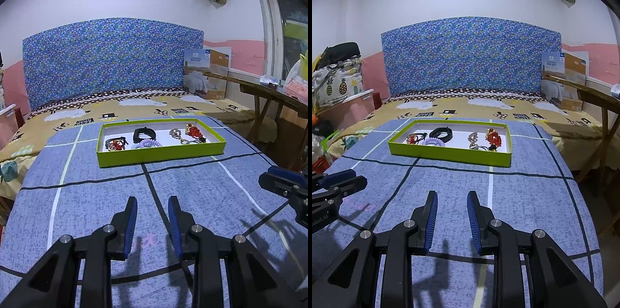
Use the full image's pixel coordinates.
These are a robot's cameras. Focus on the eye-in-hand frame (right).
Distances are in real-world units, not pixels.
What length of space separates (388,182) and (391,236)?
212mm

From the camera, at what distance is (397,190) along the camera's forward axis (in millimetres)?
225

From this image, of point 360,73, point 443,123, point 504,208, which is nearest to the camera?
point 504,208

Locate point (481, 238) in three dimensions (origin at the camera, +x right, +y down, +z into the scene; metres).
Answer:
(0.009, 0.044, 0.066)

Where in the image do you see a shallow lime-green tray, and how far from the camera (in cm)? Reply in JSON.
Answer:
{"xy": [450, 157], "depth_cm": 29.5}

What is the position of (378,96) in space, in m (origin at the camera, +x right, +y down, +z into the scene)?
(-0.907, -0.627, 1.248)

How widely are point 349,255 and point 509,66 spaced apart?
1.60m

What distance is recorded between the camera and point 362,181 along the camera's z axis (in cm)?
14.6

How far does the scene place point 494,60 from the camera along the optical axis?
121.6cm

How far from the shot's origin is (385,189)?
0.23 m

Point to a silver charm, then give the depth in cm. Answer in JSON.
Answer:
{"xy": [473, 137], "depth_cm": 37.9}

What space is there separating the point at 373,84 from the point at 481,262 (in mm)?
1859

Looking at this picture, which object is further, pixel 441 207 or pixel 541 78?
pixel 541 78

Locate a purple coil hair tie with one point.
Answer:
[433,142]

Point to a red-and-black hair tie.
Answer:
[414, 138]

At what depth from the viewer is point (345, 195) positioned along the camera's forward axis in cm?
11.6

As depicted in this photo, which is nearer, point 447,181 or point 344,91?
point 447,181

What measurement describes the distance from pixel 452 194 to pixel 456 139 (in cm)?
18.6

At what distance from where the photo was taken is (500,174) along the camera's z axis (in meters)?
0.26

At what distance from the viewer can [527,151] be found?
12.97 inches

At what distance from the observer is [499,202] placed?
0.21 meters
